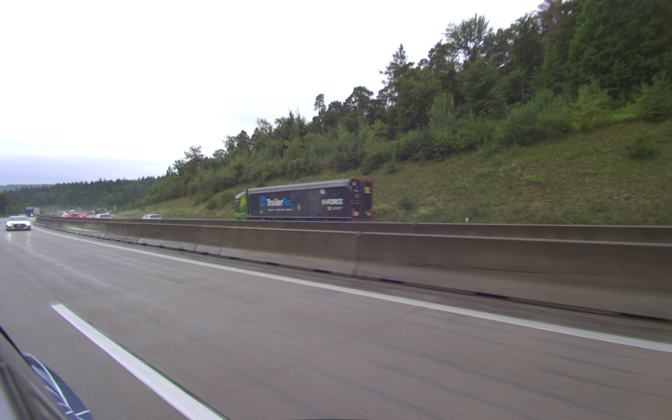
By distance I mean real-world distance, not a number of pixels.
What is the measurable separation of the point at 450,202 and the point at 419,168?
29.5 ft

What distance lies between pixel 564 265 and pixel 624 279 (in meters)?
0.72

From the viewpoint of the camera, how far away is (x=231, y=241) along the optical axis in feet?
38.6

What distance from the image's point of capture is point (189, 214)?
225 feet

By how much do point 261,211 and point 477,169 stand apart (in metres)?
21.5

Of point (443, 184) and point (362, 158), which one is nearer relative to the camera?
point (443, 184)

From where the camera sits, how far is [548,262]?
5.61m

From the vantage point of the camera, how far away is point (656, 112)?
2927 centimetres

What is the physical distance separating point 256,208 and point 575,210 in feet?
86.8

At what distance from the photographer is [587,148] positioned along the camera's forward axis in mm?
29736

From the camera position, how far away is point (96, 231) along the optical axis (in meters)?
23.3

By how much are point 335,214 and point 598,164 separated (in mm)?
21172

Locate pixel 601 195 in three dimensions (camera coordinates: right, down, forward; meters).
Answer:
(19.18, -0.90, 24.77)

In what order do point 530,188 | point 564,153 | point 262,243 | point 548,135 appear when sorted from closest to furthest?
point 262,243 → point 530,188 → point 564,153 → point 548,135

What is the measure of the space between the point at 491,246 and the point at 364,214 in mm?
19044

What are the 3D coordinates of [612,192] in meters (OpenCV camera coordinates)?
(19.71, -1.10, 24.45)

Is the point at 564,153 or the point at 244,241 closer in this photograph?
the point at 244,241

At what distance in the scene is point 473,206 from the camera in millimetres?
29640

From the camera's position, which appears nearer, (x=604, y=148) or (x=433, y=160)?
(x=604, y=148)

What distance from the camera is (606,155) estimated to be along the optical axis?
2813cm

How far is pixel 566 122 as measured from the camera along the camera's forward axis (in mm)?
33365

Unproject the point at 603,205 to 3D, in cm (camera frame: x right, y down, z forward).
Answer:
(1873, -24, 2402)

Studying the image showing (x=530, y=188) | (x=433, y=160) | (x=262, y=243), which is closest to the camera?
(x=262, y=243)
